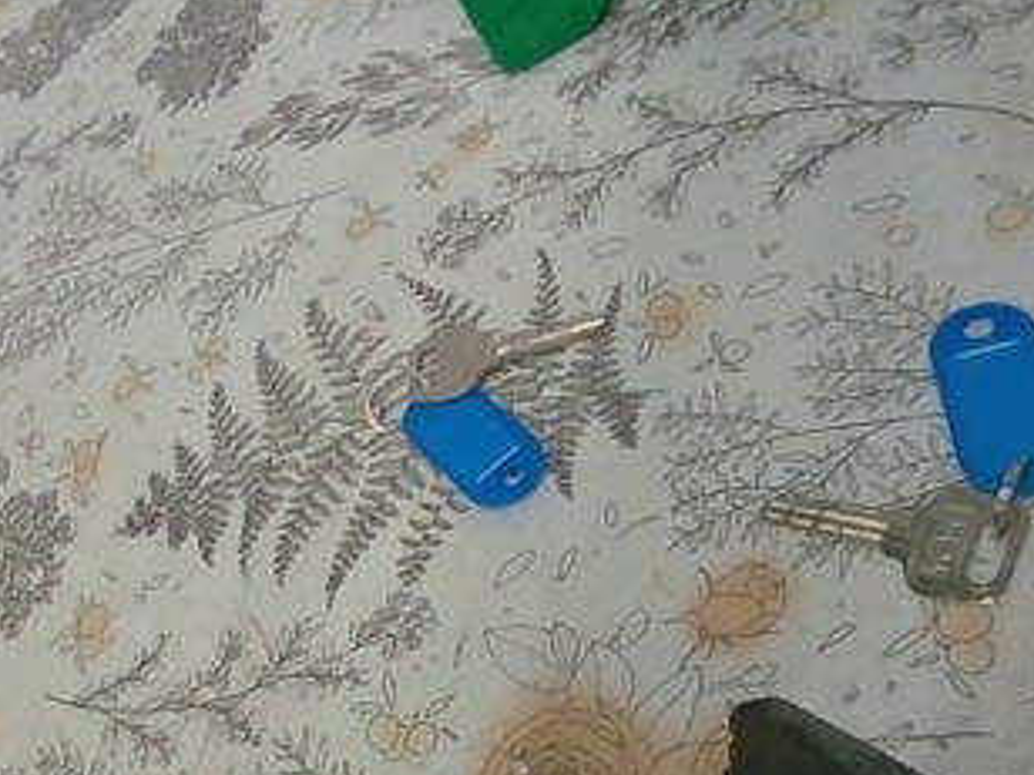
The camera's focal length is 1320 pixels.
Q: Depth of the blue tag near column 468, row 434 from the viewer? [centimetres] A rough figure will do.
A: About 33 cm.
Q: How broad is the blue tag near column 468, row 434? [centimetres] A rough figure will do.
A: About 2 cm.
